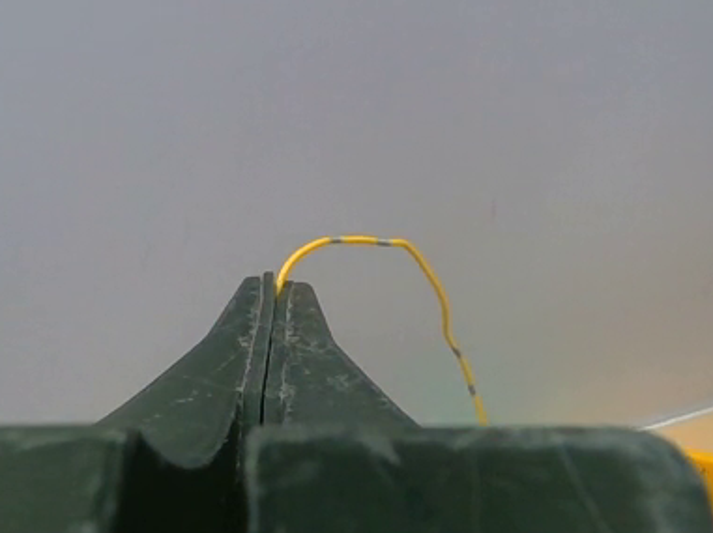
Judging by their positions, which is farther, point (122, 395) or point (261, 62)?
point (122, 395)

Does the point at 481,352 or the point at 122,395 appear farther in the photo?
the point at 481,352

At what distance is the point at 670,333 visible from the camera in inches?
32.44

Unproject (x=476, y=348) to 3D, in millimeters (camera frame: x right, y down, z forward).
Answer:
(119, 81, 751)

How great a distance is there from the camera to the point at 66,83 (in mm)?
509

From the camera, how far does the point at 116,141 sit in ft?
1.779

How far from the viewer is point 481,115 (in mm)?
628

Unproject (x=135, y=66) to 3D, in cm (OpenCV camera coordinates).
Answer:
(-16.2, -14.7, 51.8)

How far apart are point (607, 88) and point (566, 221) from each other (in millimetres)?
130

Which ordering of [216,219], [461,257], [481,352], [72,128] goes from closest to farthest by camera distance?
[72,128] → [216,219] → [461,257] → [481,352]

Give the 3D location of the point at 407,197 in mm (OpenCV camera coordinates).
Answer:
(44, -61, 645)

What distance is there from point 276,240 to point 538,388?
0.349 meters

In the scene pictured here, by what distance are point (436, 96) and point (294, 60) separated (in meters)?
0.127

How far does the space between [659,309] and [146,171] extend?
1.816 feet

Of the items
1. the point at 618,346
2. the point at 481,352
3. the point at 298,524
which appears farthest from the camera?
the point at 618,346

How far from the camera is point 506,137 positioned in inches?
25.41

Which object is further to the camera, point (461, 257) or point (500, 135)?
point (461, 257)

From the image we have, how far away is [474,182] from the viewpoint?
658 millimetres

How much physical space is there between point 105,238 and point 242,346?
1.672ft

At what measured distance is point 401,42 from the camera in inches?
22.58

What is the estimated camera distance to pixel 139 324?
626 millimetres

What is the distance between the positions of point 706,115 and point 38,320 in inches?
24.78

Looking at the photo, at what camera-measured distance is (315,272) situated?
65.4 centimetres
